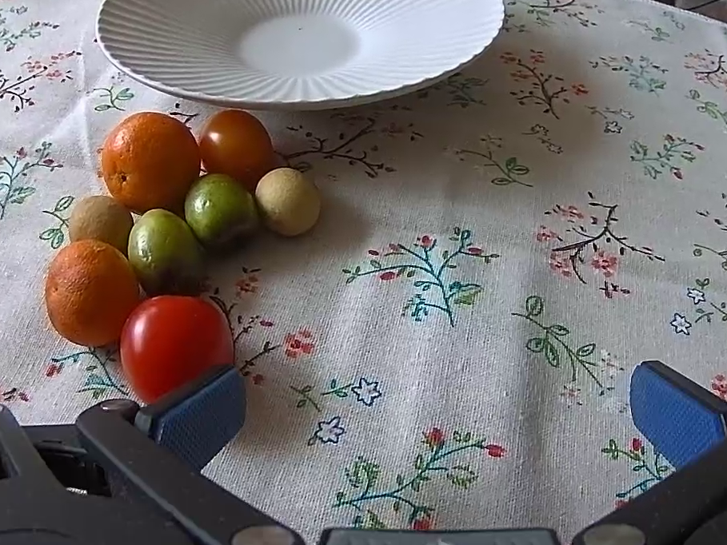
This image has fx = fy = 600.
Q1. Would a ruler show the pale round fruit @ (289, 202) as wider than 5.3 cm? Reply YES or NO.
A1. NO

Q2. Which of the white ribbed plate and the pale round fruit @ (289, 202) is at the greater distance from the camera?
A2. The white ribbed plate

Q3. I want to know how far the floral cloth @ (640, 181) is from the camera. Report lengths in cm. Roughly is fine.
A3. 28 cm

